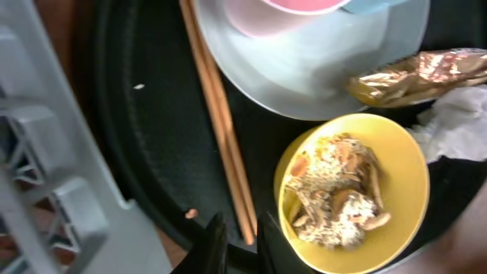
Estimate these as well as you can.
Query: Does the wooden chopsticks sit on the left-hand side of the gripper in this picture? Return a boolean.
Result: True
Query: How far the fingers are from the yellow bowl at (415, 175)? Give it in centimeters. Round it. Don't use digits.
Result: Seventeen centimetres
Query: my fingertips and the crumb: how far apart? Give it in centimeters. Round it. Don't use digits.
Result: Twelve centimetres
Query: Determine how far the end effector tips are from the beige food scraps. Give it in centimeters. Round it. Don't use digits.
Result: Fourteen centimetres
